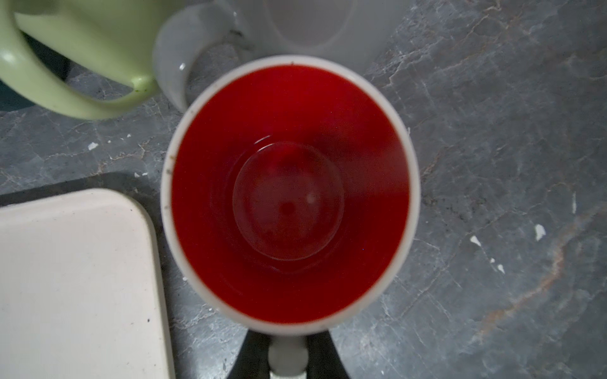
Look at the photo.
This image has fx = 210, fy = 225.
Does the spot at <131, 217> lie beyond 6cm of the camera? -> yep
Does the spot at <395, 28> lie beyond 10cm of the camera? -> yep
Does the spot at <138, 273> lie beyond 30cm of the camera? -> nope
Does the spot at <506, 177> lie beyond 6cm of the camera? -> yep
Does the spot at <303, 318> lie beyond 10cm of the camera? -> nope
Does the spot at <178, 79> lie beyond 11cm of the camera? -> nope
